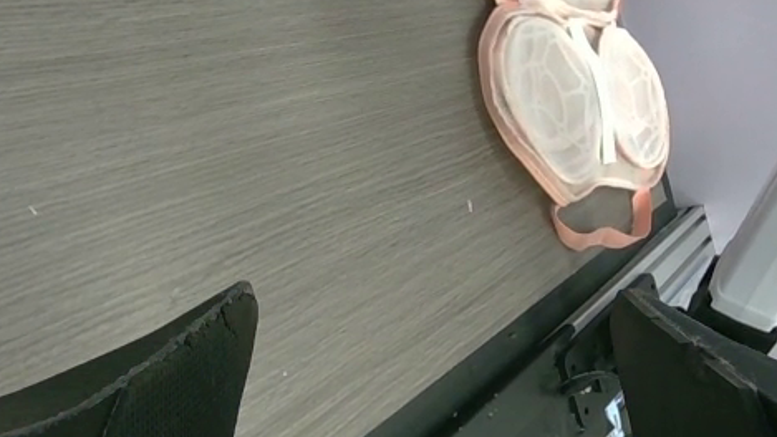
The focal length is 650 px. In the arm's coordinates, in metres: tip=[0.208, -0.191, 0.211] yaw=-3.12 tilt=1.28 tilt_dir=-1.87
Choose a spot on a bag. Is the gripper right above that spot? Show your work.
Bag: at (572, 90)
Where the gripper would land: (101, 333)
Error right in the image ≈ 0.344 m
Error up in the image ≈ 0.225 m
Image right, in the arm's axes = (cos(yaw), sin(yaw)) = (cos(-3.12), sin(-3.12)) = (-1.000, -0.022)
Image up, in the arm's axes = (-sin(yaw), cos(yaw)) = (0.022, -1.000)
Move = error right · image right + error up · image up = 0.344 · (-1.000, -0.022) + 0.225 · (0.022, -1.000) = (-0.339, -0.233) m
Target = tip + move = (0.208, -0.191) + (-0.339, -0.233) = (-0.131, -0.424) m
Length of the move = √((-0.339)² + (-0.233)²) = 0.411 m
Lined up (within 0.02 m)? 0.411 ≥ 0.02, so no
